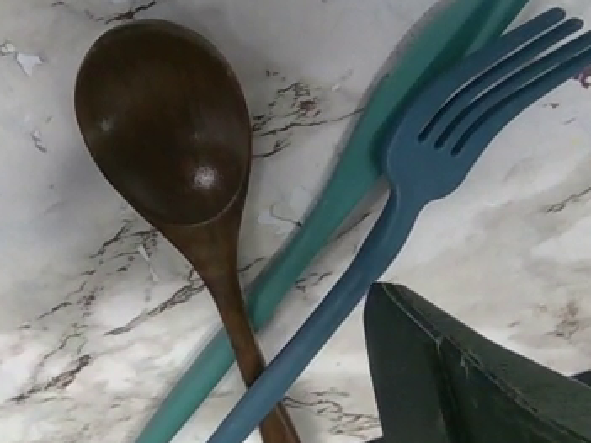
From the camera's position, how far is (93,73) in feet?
0.42

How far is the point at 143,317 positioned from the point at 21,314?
32mm

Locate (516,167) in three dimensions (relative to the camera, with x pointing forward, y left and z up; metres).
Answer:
(0.168, -0.048, 0.012)

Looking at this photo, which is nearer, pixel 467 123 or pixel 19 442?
pixel 467 123

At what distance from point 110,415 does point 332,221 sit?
94 mm

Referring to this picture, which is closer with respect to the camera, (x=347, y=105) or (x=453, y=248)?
(x=347, y=105)

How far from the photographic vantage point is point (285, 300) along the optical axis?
18.7 centimetres

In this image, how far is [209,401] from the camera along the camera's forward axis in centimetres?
20.9

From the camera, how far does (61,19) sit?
13.7cm

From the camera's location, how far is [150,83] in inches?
5.03

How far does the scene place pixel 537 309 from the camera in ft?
0.64

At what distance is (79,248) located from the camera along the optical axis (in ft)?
0.56

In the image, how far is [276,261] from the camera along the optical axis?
0.18 meters

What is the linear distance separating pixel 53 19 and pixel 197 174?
0.136 feet

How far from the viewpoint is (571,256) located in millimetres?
186

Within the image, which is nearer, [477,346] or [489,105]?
[477,346]

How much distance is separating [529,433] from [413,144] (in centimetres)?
8.3

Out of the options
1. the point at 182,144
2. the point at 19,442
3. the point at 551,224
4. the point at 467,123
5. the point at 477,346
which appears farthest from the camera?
the point at 19,442

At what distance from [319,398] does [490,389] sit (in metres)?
0.12

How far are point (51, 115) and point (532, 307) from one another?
0.13m

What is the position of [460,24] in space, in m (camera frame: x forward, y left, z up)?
(0.144, -0.031, 0.038)

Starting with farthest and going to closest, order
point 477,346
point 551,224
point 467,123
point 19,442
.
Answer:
point 19,442
point 551,224
point 467,123
point 477,346

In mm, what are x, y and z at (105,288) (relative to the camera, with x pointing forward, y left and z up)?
(180, 48, -17)
